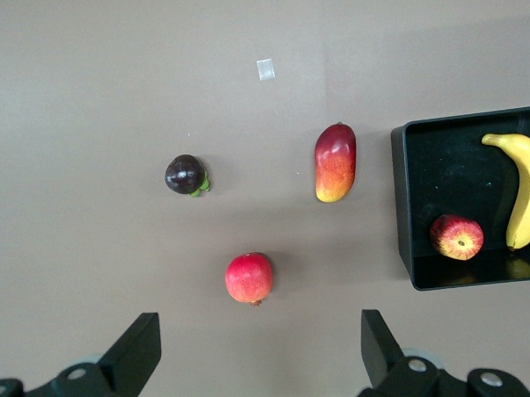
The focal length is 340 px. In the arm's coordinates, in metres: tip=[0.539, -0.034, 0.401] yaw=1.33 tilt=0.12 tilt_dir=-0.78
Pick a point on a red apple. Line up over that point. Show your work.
Red apple: pixel (455, 234)
Spot straight below the gripper: (292, 181)
Gap right in the picture ≈ 0.248 m
Gap up in the picture ≈ -0.077 m
Picture right, in the arm's axes = (cos(yaw), sin(yaw)) = (cos(1.33), sin(1.33)) = (0.238, 0.971)
Picture up, in the arm's axes = (-sin(yaw), cos(yaw)) = (-0.971, 0.238)
Move = gap right × picture right + gap up × picture up = 0.248 × (0.238, 0.971) + (-0.077) × (-0.971, 0.238) = (0.134, 0.222) m
Goal = tip + move = (0.539, -0.034) + (0.134, 0.222) = (0.673, 0.188) m
Length of the move = √(0.134² + 0.222²) = 0.259 m
Lined up to begin with (within 0.02 m)? 0.259 ≥ 0.02, so no
